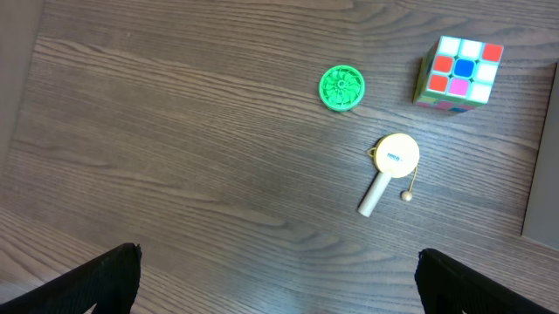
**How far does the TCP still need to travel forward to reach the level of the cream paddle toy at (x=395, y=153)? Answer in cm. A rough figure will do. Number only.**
21

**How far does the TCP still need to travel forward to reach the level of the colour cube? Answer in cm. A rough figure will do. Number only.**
21

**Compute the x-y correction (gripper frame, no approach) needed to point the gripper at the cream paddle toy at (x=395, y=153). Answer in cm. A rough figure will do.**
right 13, down 6

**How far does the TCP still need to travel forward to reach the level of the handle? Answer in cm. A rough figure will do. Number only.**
21

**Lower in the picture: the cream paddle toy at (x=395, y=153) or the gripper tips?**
the gripper tips

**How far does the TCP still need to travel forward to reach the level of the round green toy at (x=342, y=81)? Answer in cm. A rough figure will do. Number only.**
26

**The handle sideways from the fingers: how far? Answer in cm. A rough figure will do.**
right 12

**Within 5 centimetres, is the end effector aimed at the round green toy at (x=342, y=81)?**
no

